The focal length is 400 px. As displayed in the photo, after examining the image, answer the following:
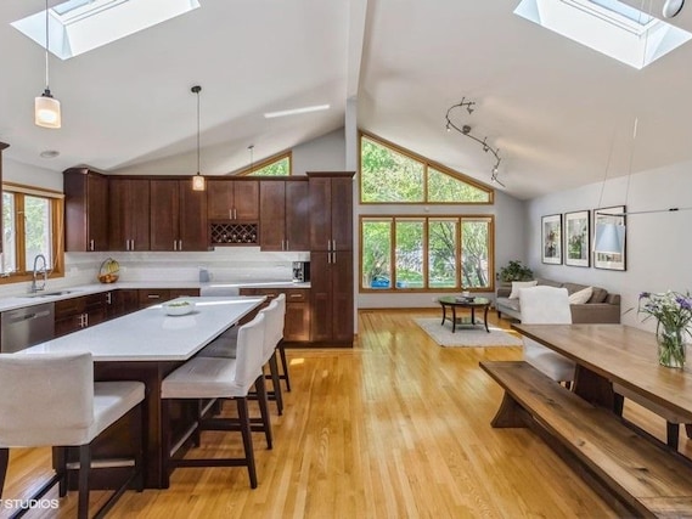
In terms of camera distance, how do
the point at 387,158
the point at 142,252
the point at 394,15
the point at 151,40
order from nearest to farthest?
1. the point at 151,40
2. the point at 394,15
3. the point at 142,252
4. the point at 387,158

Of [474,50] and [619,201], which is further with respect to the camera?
[619,201]

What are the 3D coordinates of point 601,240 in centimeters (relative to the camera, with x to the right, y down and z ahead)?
(168, -13, 267)

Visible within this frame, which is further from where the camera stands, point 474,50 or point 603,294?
point 603,294

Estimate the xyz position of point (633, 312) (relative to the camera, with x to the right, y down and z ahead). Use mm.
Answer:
(3835, 715, 5428)

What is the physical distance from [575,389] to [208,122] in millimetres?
4704

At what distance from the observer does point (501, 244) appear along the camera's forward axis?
849cm

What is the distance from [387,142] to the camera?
832 centimetres

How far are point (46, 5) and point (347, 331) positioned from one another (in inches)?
164

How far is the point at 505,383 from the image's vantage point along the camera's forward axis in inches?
112

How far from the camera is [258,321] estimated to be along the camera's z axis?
2.42 m

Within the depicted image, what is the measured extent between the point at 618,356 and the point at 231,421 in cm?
239

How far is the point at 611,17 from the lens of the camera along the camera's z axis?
3.30m

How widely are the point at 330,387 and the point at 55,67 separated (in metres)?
3.50

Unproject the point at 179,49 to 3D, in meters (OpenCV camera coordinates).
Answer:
(-1.40, -1.77, 3.39)

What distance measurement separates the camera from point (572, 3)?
331cm

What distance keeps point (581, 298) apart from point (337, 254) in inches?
143

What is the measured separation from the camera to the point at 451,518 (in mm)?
1999

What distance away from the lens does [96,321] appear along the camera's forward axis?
15.3 ft

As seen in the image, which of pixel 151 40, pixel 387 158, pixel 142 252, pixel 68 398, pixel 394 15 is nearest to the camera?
pixel 68 398

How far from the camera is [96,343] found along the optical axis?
7.14 feet

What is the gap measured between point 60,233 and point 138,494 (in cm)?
387

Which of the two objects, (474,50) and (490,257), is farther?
(490,257)
